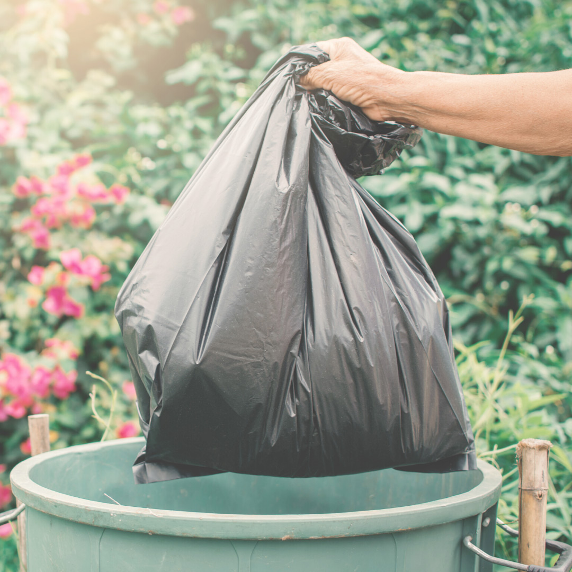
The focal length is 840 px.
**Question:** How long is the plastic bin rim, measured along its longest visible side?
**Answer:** 55.4 centimeters

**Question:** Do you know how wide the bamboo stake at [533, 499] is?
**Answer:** 3.6 centimeters

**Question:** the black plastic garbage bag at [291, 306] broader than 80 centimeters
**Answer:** no

